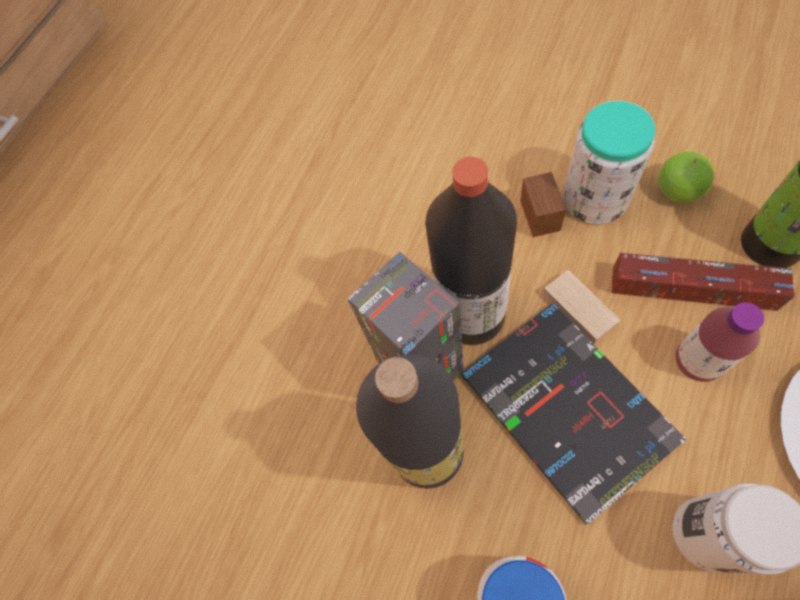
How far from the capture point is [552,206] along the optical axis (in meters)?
0.759

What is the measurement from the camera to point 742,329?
1.914ft

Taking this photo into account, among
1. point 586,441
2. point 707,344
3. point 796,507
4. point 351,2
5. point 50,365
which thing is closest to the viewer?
point 796,507

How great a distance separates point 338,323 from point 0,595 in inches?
20.27

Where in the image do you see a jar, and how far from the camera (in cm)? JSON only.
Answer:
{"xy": [740, 530], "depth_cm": 50.2}

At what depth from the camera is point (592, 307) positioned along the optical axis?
0.732m

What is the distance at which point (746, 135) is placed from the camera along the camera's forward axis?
833mm

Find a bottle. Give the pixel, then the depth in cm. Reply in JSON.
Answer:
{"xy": [473, 248], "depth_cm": 53.2}

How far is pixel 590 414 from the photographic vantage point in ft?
2.251

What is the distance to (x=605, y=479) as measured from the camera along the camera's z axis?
655 millimetres

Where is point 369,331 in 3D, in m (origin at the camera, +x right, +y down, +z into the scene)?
(-0.031, 0.032, 0.599)

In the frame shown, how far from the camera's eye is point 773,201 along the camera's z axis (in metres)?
0.684

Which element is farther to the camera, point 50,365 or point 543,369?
point 50,365

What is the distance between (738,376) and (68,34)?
3.849 ft

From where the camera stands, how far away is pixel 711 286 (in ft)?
2.300

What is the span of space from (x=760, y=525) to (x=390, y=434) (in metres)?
0.332

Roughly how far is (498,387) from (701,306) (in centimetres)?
28.1

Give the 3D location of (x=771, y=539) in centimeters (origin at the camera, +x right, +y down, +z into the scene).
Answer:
(31.7, 20.4, 49.7)

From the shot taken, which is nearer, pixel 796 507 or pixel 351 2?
pixel 796 507
